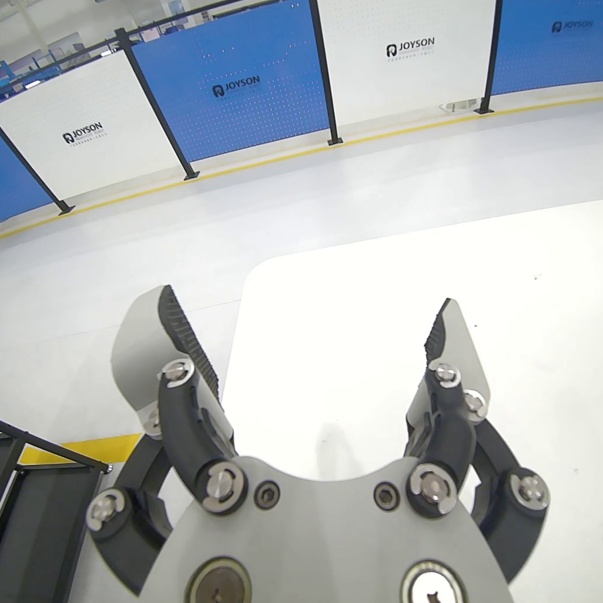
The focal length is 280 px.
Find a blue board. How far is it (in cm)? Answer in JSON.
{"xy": [233, 82], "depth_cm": 208.2}
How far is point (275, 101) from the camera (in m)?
2.217
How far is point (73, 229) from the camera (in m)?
2.294
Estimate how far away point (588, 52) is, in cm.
218.3
